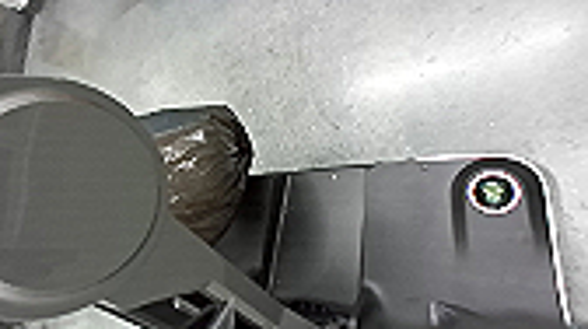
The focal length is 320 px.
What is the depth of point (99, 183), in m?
0.23
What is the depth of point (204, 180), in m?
0.45
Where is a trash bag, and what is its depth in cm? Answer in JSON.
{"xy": [204, 148], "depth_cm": 45.0}
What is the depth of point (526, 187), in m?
0.38
